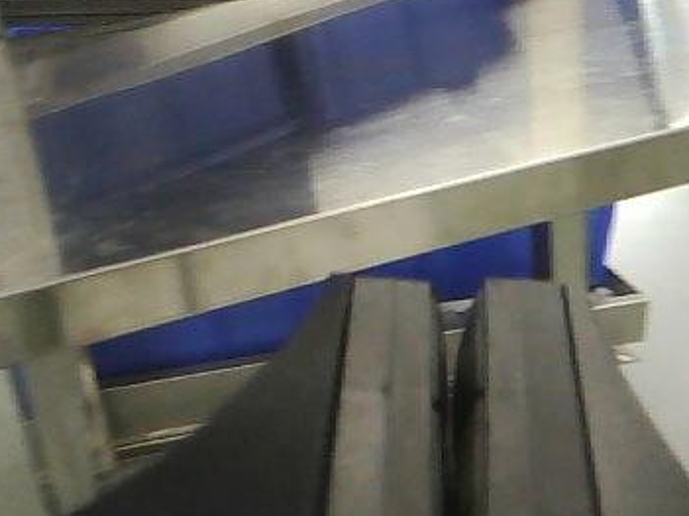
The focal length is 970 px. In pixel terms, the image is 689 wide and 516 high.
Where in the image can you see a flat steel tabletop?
(411, 118)

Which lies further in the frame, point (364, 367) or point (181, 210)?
point (181, 210)

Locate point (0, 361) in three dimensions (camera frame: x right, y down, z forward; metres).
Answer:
(-0.154, 0.045, 0.467)

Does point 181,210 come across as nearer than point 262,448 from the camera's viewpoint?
No

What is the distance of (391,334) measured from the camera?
0.335 feet

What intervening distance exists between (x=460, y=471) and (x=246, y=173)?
46.4cm

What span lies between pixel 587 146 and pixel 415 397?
47.4cm

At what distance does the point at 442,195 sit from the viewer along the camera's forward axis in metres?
0.51

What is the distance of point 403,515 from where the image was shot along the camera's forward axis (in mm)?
79

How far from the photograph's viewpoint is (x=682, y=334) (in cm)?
186.9

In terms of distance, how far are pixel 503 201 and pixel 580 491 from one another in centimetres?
45.6

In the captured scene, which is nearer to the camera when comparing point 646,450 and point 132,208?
point 646,450

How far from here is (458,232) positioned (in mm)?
521

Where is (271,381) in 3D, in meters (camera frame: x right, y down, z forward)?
(-0.007, 0.011, 0.093)

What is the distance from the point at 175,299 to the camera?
0.48 meters

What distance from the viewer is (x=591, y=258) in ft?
4.24

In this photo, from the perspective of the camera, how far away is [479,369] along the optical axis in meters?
0.10

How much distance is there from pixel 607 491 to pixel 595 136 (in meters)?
0.50
